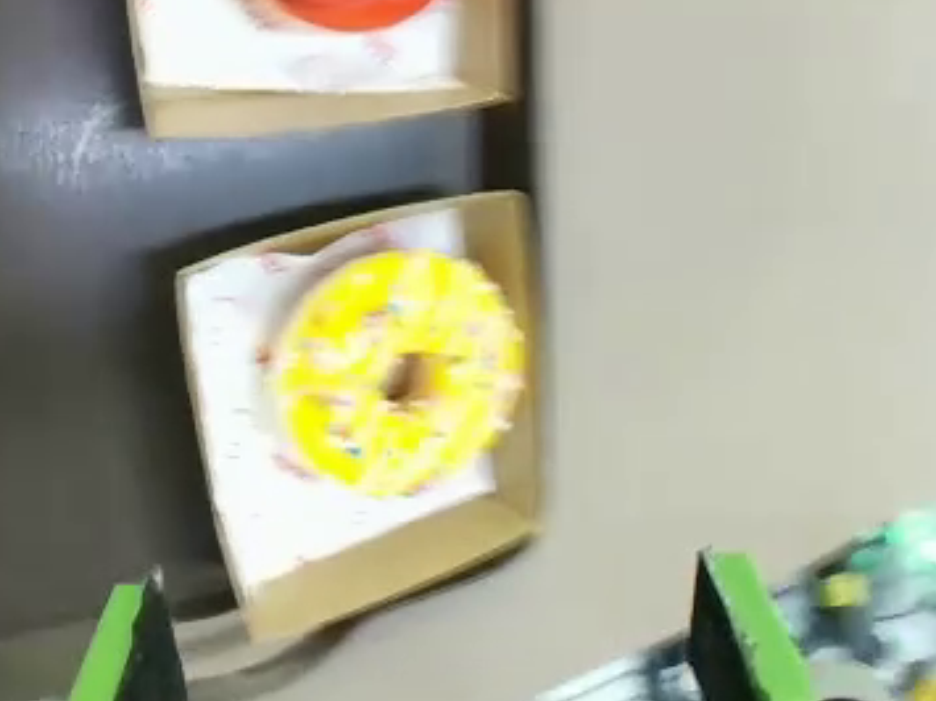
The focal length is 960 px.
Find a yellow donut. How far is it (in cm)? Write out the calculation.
Location: (399, 359)
Edges: (283, 426), (510, 312)
Size in the image = √((510 - 283)² + (426 - 312)²) = 254 px
Actual size ≈ 9.5 cm
Depth = focal length × actual size / size in the image = 960 × 9.5 / 254 = 35.9 cm
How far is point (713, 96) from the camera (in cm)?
44.8
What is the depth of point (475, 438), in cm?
36.2
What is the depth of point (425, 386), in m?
0.35
